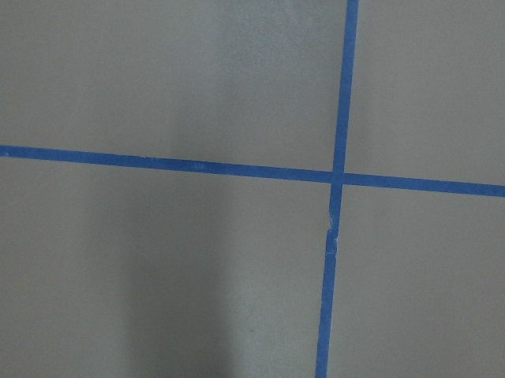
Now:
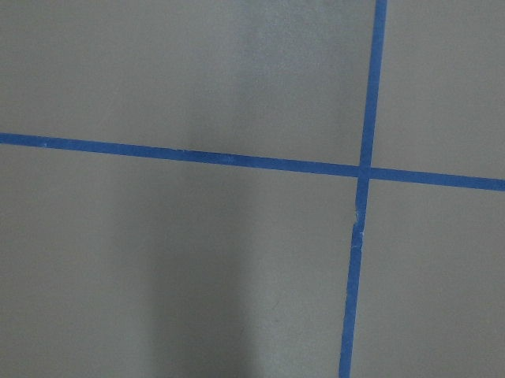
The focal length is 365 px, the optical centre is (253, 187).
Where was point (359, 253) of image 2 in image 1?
[333, 259]
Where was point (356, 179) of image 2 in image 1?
[329, 185]
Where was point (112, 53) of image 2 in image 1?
[75, 57]
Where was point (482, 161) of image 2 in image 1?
[454, 165]
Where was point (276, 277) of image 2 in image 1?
[250, 286]
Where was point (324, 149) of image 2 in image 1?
[297, 155]
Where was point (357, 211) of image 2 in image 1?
[330, 217]
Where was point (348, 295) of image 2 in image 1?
[323, 303]
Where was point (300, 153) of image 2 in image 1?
[272, 160]
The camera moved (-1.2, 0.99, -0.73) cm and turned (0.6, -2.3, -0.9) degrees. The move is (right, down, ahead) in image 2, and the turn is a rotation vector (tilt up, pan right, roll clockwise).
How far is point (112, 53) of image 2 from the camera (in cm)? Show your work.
Same point in image 1: (75, 57)
Lens distortion: small
Without the rotation = (75, 57) rotated by (-0.6, 2.3, 0.9) degrees = (95, 61)
Shift in x = 95 - 112 = -17 px
Pixels from centre = 95 - 253 = -158 px
Depth = (focal length * move right - pixels from centre * move ahead) / shift = (365 * (-1.2) - (-158) * (-0.73)) / (-17) = (-438 - 115.34) / (-17) = -553.34 / (-17) = 32.5 cm
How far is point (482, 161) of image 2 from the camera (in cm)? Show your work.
Same point in image 1: (454, 165)
Lens distortion: small
Without the rotation = (454, 165) rotated by (-0.6, 2.3, 0.9) degrees = (474, 172)
Shift in y = 172 - 161 = 11 px
Pixels from centre = 172 - 187 = -15 px
Depth = (focal length * move down - pixels from centre * move ahead) / shift = (365 * 0.99 - (-15) * (-0.73)) / 11 = (361.35 - 10.95) / 11 = 350.4 / 11 = 31.9 cm
